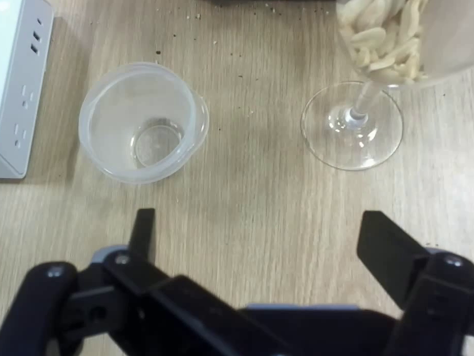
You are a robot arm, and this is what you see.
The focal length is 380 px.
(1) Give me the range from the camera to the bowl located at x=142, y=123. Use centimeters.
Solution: 33.8 cm
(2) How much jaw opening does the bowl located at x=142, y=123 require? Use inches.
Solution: 3.8 in
